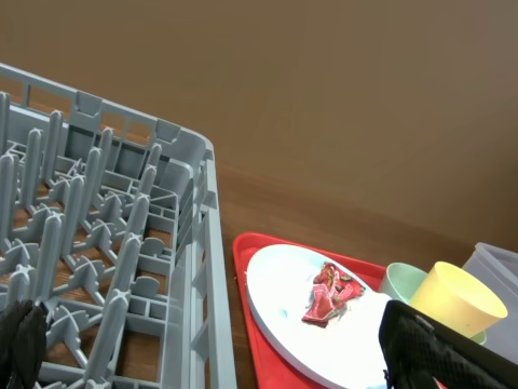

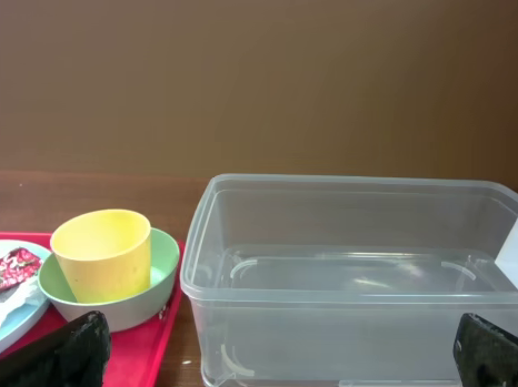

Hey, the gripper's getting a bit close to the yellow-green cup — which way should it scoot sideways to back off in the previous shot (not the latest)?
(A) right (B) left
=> B
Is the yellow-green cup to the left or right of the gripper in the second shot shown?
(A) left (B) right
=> A
